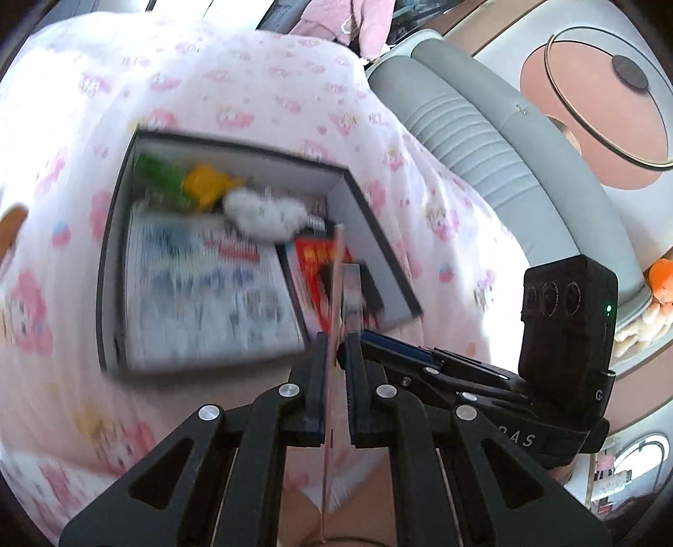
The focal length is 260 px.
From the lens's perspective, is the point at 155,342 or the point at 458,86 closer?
the point at 155,342

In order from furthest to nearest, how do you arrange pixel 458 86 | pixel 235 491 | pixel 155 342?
pixel 458 86
pixel 155 342
pixel 235 491

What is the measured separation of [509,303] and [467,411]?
0.48 meters

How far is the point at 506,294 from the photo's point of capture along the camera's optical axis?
438 mm

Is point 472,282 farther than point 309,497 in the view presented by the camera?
Yes

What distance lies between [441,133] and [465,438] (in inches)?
40.06

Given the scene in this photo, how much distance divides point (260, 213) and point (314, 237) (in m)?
0.09

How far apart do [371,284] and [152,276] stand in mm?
254

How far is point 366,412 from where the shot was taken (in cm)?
7.3

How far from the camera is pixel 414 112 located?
866 millimetres

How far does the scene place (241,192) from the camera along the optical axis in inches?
10.30

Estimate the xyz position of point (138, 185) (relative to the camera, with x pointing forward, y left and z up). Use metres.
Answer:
(0.207, 0.213, 0.101)

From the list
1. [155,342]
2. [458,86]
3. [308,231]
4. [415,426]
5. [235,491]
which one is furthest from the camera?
[458,86]

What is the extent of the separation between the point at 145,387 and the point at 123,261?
121 millimetres

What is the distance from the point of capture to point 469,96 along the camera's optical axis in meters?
0.76

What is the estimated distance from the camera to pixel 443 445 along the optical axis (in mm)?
63

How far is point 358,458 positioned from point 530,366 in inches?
9.39

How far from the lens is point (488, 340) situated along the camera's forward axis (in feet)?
1.31

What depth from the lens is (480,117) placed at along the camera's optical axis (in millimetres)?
727

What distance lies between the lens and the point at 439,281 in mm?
438

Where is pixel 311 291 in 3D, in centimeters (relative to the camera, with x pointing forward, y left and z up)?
(28.9, 2.5, -1.4)

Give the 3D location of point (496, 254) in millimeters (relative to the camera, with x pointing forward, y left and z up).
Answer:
(470, -342, 51)

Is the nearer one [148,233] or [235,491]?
[235,491]
